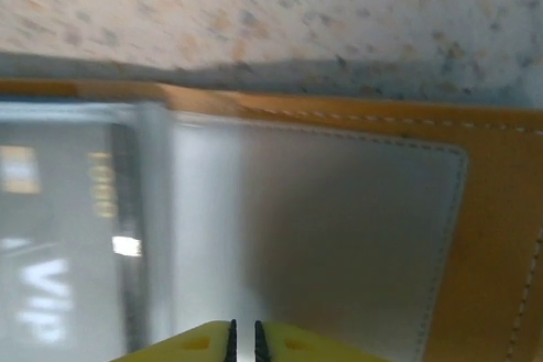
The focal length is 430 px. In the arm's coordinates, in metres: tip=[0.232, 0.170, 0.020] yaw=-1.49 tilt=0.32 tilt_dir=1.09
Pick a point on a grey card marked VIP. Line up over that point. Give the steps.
Grey card marked VIP: pixel (30, 245)
Spot straight below the gripper: (258, 313)
Error right in the image ≈ -0.055 m
Error up in the image ≈ 0.015 m
Image right, in the arm's axes = (cos(yaw), sin(yaw)) = (cos(-1.49), sin(-1.49)) = (0.081, -0.997)
Image up, in the arm's axes = (-sin(yaw), cos(yaw)) = (0.997, 0.081)
Move = error right · image right + error up · image up = -0.055 · (0.081, -0.997) + 0.015 · (0.997, 0.081) = (0.010, 0.056) m
New position = tip + move = (0.232, 0.170) + (0.010, 0.056) = (0.242, 0.226) m
Length of the move = √(0.010² + 0.056²) = 0.057 m
Lined up already (within 0.02 m)? 0.057 ≥ 0.02, so no
